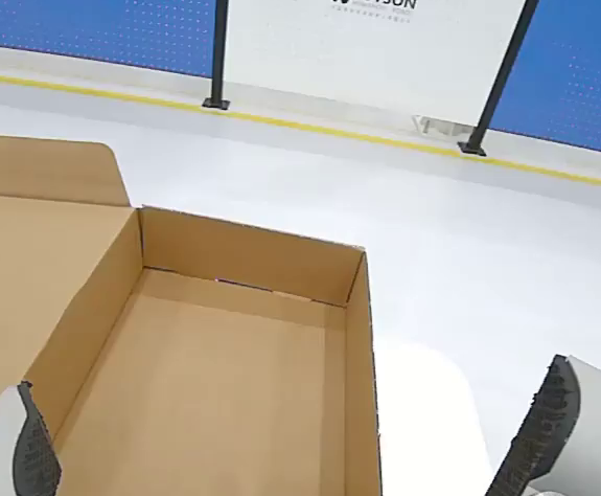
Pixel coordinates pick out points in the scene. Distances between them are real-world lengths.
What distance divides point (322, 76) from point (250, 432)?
275.8cm

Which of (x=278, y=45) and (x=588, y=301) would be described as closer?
(x=588, y=301)

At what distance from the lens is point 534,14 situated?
2663mm

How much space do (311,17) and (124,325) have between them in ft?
8.583

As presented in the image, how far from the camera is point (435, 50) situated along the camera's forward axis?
278.2 cm

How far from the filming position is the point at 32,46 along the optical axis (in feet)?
9.781

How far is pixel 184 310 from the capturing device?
45.0cm

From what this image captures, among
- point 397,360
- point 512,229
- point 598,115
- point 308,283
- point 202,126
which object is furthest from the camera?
point 598,115

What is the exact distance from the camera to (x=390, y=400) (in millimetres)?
398

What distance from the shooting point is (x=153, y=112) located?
267.0 centimetres

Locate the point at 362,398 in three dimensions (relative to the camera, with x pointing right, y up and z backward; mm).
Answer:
(38, -105, -342)

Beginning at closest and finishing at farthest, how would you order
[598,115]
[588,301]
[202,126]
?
[588,301] < [202,126] < [598,115]

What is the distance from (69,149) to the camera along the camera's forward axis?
0.457 meters

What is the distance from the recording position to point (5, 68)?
2846mm

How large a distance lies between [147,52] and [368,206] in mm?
1601

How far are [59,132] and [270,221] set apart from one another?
1.073 m

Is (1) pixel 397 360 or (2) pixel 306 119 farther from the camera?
(2) pixel 306 119

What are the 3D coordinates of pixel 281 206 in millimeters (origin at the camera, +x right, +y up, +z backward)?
(-108, 152, -2107)

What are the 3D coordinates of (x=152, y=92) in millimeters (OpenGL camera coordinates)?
(-828, 807, -2886)

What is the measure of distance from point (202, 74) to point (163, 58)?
219 mm

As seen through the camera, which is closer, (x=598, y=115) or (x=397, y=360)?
(x=397, y=360)

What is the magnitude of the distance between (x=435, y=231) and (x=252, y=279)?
1.765m

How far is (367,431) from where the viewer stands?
31.2 centimetres
